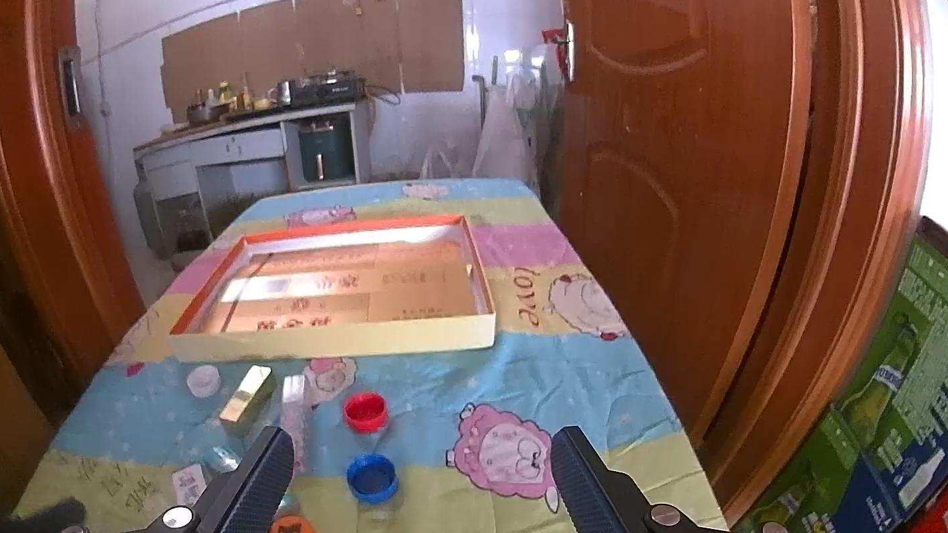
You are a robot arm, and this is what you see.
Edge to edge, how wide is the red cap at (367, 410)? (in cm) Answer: 3.2 centimeters
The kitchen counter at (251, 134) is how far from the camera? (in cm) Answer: 160.1 centimeters
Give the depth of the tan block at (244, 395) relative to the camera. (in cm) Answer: 28.8 centimeters
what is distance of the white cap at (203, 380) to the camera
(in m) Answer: 0.311 meters
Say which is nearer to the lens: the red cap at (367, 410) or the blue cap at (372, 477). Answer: the blue cap
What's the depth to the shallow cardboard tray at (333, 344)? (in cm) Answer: 33.6 centimeters
